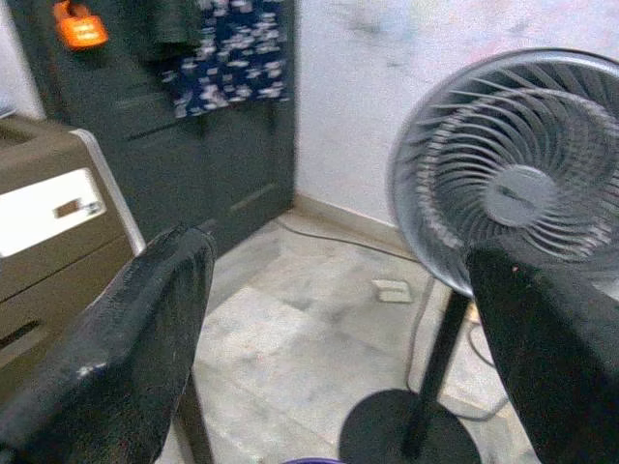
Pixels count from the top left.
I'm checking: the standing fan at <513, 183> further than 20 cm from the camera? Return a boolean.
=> True
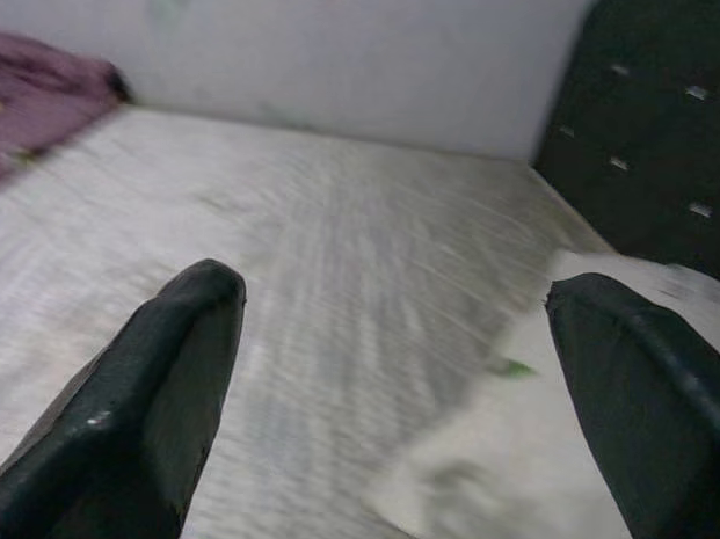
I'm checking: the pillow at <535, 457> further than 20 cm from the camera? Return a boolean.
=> True
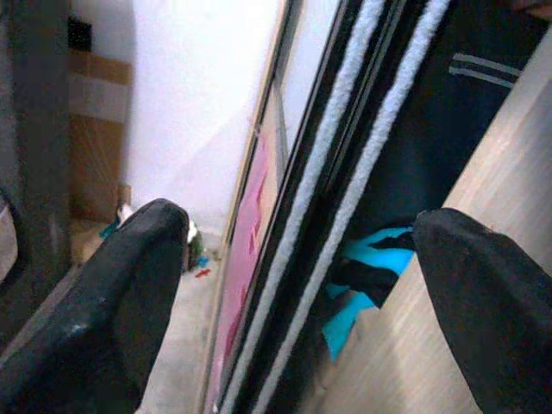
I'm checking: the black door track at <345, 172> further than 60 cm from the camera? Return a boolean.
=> False
